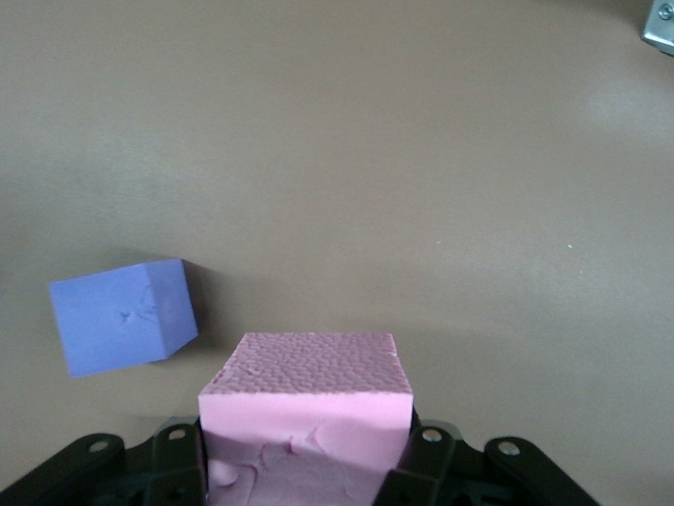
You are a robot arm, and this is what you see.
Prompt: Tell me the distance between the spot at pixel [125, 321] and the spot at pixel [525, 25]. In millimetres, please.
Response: 344 millimetres

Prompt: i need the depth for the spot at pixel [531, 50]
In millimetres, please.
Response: 302 millimetres

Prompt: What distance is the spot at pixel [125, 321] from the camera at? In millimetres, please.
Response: 245 millimetres

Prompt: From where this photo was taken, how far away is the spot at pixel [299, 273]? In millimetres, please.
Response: 306 millimetres

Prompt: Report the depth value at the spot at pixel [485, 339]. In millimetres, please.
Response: 311 millimetres

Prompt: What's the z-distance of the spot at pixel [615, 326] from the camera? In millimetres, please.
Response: 312 millimetres

